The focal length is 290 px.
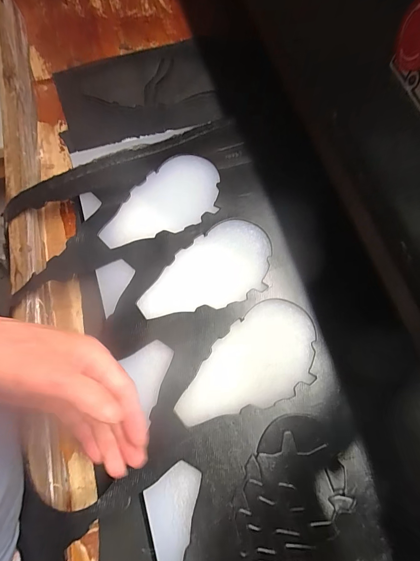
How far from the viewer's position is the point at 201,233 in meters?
0.36

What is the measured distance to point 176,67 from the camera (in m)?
0.49

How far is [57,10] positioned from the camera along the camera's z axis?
0.55m

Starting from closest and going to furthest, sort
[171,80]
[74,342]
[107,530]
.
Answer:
[74,342]
[107,530]
[171,80]

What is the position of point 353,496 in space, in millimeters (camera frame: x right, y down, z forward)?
(141, 212, 267)

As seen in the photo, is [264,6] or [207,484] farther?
[264,6]

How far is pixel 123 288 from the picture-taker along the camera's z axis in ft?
1.11

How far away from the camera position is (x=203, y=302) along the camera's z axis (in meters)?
0.33

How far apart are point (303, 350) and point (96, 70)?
54.0 cm

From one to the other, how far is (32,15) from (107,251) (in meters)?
0.54

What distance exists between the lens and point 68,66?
0.50 metres

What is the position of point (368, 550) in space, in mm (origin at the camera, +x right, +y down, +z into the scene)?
(147, 251, 251)

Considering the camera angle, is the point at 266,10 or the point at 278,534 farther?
the point at 266,10

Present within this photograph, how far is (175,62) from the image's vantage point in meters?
0.50

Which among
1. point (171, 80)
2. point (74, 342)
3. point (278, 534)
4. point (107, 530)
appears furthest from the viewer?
point (171, 80)

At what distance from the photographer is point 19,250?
14.47 inches

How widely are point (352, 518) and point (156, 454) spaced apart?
19.8 centimetres

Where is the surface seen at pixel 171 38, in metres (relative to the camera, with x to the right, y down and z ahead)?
(-0.068, -0.434, 0.539)

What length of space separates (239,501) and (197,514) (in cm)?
4.1

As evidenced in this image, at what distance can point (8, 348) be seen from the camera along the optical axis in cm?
19.1

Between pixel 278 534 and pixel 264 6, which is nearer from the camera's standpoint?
pixel 278 534

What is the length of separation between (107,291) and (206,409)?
0.17m

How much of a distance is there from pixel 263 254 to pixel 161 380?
19.0 cm
